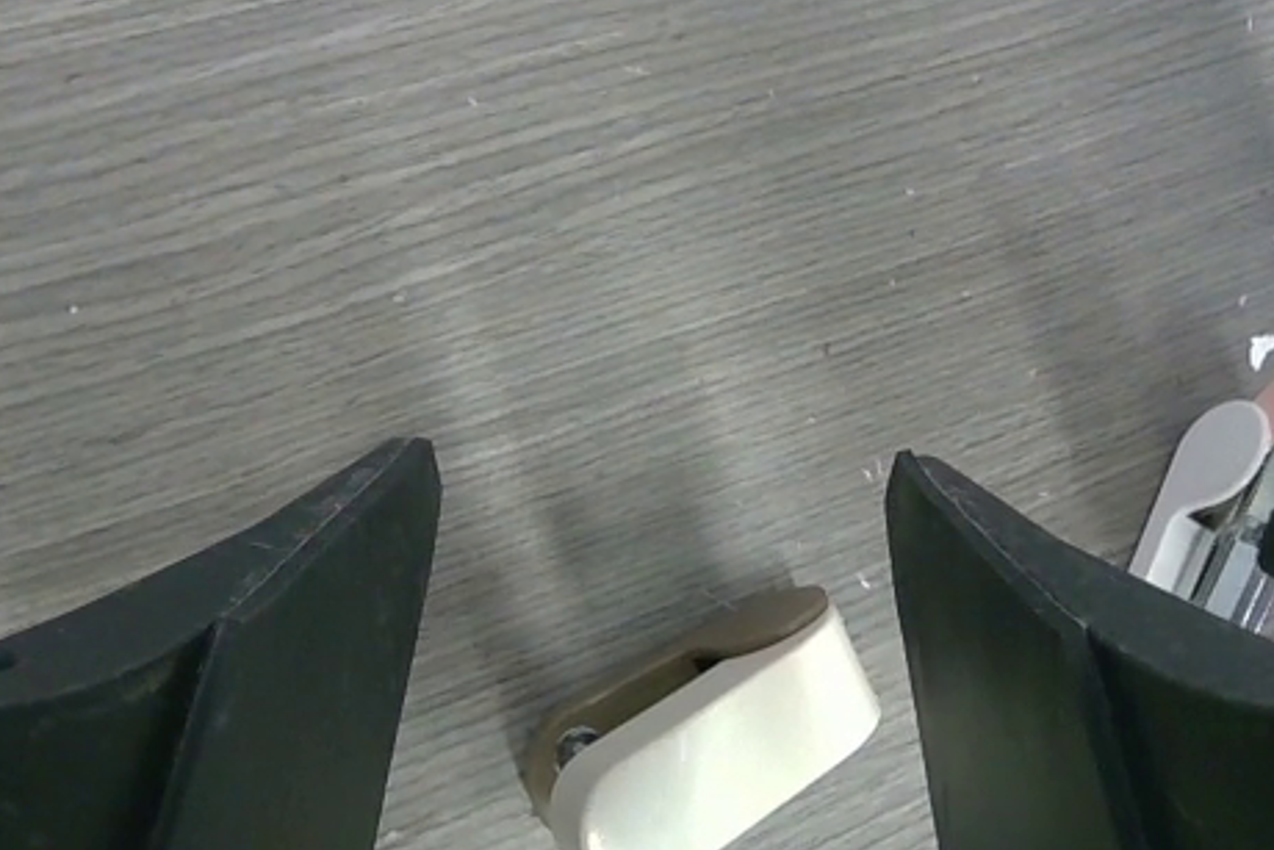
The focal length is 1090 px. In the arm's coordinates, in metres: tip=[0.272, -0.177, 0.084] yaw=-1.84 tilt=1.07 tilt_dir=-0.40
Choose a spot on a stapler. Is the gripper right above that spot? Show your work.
Stapler: pixel (652, 771)
Spot straight below the gripper: (576, 488)
Offset right in the picture ≈ 0.008 m
Offset up in the picture ≈ -0.047 m
Picture right, in the arm's axes = (cos(yaw), sin(yaw)) = (cos(-1.84), sin(-1.84)) = (-0.266, -0.964)
Picture up, in the arm's axes = (-sin(yaw), cos(yaw)) = (0.964, -0.266)
Move = offset right · picture right + offset up · picture up = 0.008 · (-0.266, -0.964) + (-0.047) · (0.964, -0.266) = (-0.047, 0.005) m
New position = tip + move = (0.272, -0.177) + (-0.047, 0.005) = (0.225, -0.172) m
Length of the move = √((-0.047)² + 0.005²) = 0.047 m
Lined up (within 0.02 m)? 0.047 ≥ 0.02, so no
